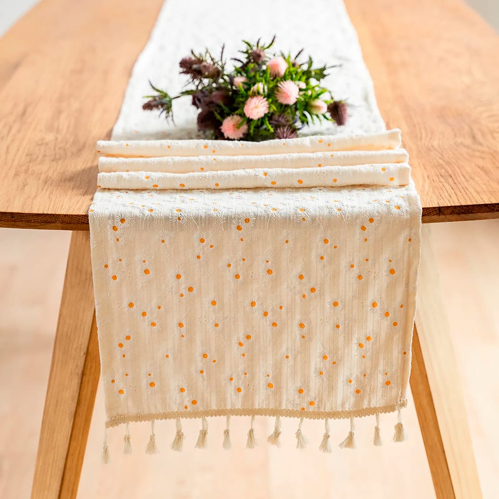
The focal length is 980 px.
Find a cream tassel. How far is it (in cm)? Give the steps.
Pixel: (105, 449)
Edges: (105, 425), (105, 464)
Size in pixels = 464 − 425 = 39 px
True size ≈ 4.3 cm
Distance = focal length × true size ÷ size in pixels = 980 × 4.3 ÷ 39 = 108.1 cm
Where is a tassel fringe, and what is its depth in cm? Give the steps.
Pixel: (250, 436)
Edges: (103, 443), (405, 431)
Size in pixels = √((405 − 103)² + (443 − 431)²) = 302 px
True size ≈ 33.2 cm
Distance = focal length × true size ÷ size in pixels = 980 × 33.2 ÷ 302 = 107.7 cm
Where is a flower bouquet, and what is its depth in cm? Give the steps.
Pixel: (253, 95)
Edges: (146, 96), (344, 102)
Size in pixels = √((344 − 146)² + (102 − 96)²) = 198 px
True size ≈ 22.2 cm
Distance = focal length × true size ÷ size in pixels = 980 × 22.2 ÷ 198 = 109.9 cm
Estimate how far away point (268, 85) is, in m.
1.080
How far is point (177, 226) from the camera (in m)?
0.967
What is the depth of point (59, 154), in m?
1.101
